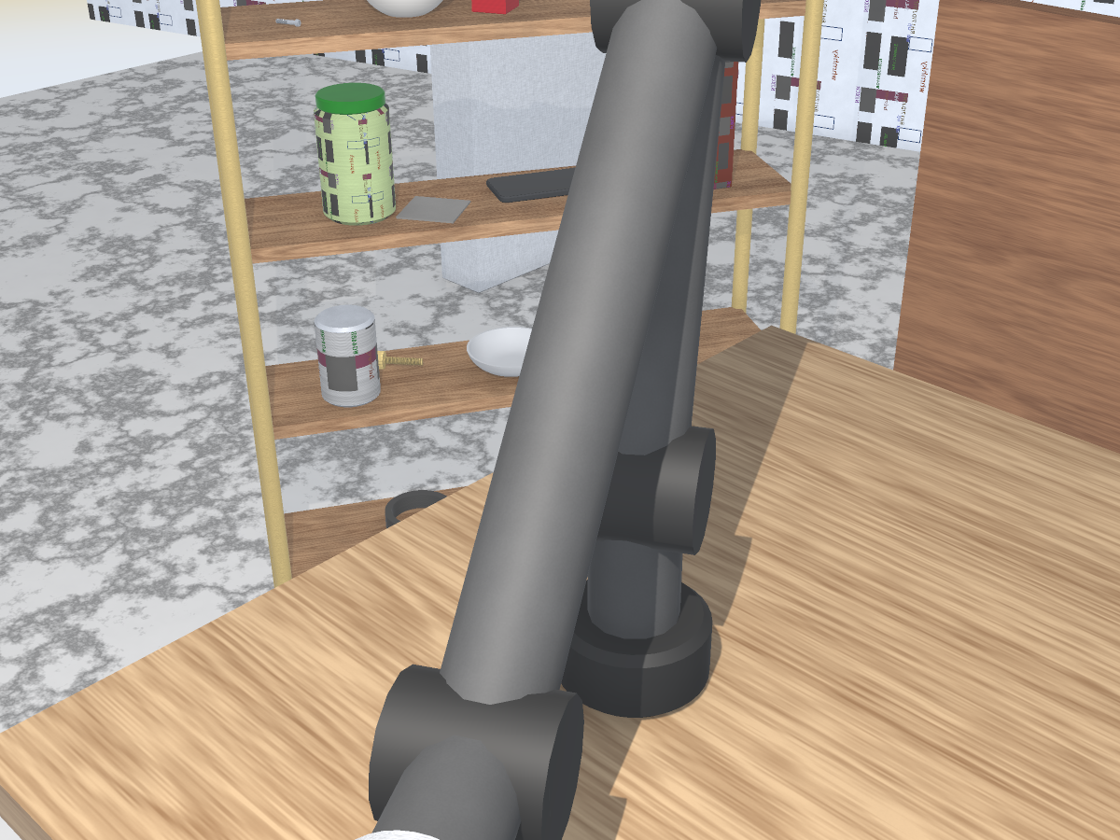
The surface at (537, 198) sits 1.72 m from the camera.
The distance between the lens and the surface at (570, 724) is 0.46 m.
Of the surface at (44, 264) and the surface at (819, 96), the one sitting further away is the surface at (819, 96).
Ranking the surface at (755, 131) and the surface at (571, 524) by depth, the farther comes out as the surface at (755, 131).
